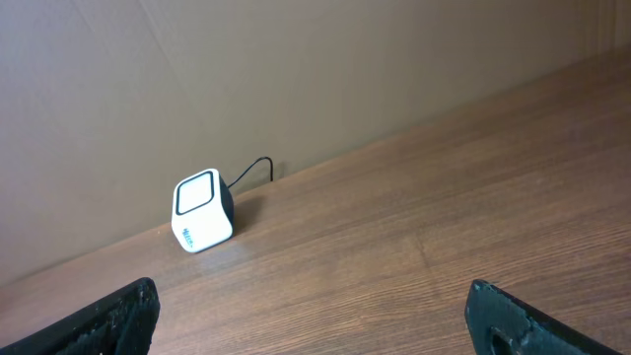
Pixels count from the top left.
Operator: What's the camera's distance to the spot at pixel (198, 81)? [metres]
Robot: The spot at pixel (198, 81) sits about 0.580m away.
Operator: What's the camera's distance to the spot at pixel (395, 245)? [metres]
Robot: The spot at pixel (395, 245) sits about 0.361m away.
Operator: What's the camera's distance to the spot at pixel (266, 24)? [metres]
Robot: The spot at pixel (266, 24) sits about 0.541m away.
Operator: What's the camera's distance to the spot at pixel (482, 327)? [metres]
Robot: The spot at pixel (482, 327) sits about 0.085m away.
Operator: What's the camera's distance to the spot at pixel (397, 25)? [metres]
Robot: The spot at pixel (397, 25) sits about 0.544m away.
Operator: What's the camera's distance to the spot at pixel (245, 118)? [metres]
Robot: The spot at pixel (245, 118) sits about 0.612m away.
